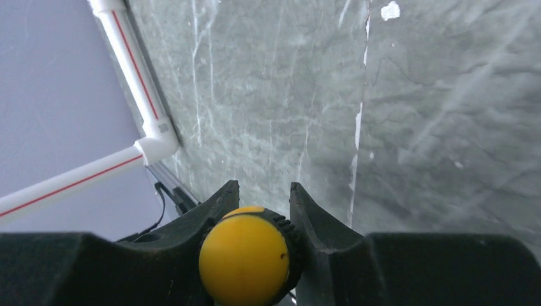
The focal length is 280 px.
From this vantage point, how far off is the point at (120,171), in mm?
322
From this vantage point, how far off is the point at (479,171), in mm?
96
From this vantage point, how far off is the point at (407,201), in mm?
124
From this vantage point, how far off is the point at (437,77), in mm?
94
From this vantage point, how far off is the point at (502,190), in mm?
93
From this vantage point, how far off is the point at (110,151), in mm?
561
